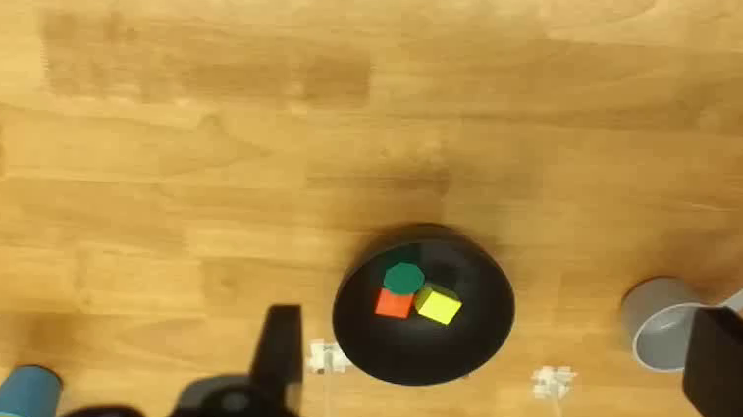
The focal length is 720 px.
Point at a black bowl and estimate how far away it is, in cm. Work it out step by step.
Position in the image: (417, 352)
Opposite edges: (360, 259), (485, 361)
Span in the image = √((485 - 360)² + (361 - 259)²) = 161 px
Physical span ≈ 16.9 cm
Depth = focal length × physical span / span in the image = 720 × 16.9 / 161 = 75.6 cm
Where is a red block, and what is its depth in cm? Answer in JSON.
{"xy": [391, 303], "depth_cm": 72.5}
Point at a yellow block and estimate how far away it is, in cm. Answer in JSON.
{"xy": [439, 303], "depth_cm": 70.9}
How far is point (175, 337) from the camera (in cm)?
75.6
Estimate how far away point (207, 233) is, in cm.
69.0
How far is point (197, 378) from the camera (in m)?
0.787
